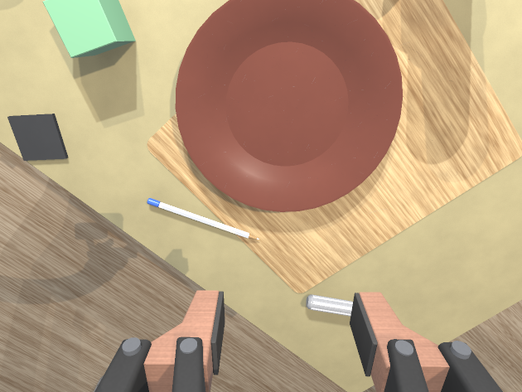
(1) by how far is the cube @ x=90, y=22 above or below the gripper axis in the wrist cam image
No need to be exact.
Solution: Up by 9 cm.
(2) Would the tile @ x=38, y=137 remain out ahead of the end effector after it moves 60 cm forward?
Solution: No.
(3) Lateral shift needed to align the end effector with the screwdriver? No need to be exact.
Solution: Right by 8 cm.
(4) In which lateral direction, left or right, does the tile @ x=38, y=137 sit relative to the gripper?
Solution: Left.
